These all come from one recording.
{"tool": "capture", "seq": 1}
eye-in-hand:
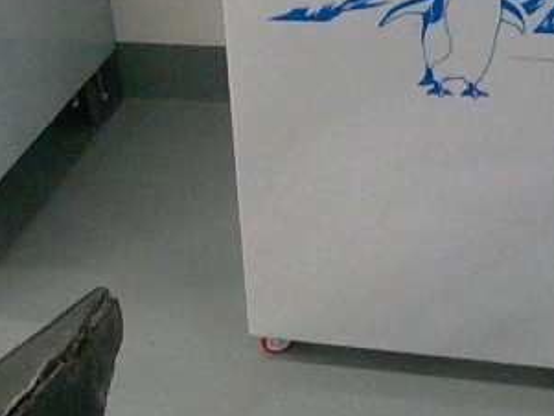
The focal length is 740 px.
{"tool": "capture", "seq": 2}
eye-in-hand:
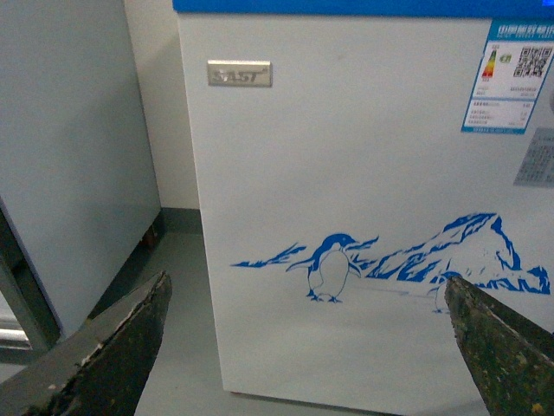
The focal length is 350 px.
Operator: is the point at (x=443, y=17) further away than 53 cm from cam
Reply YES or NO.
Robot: NO
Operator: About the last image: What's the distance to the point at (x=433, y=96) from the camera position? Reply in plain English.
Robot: Maybe 36.0 cm.
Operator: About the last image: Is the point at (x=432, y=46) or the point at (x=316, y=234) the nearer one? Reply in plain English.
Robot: Looks like the point at (x=432, y=46).
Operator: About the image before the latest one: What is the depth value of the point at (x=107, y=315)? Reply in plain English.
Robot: The depth is 9.9 cm.
